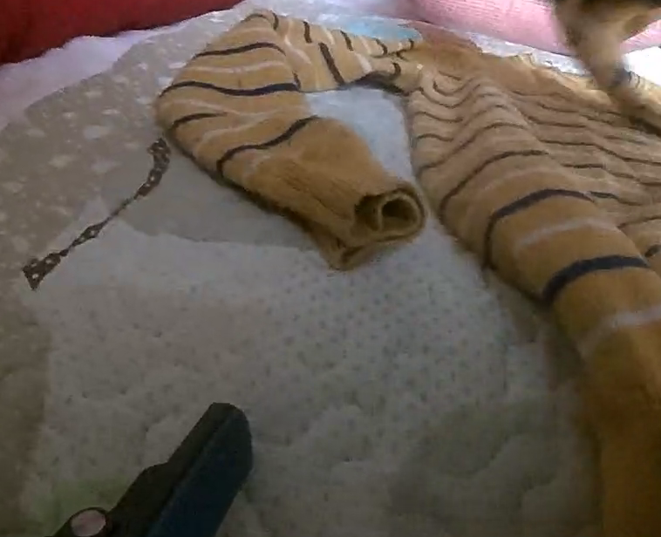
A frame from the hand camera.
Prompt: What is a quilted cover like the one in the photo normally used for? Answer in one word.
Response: Bedding

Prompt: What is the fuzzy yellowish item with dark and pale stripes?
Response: It is a knitted sweater.

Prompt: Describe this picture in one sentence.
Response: A mustard-yellow striped sweater lies on a pale quilted bed cover, with a dark gripper reaching in from the bottom of the view.

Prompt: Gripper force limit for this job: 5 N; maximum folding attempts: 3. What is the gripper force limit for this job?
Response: 5 N

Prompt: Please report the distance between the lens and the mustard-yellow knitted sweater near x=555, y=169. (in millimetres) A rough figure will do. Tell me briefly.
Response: Roughly 188 mm from the viewpoint.

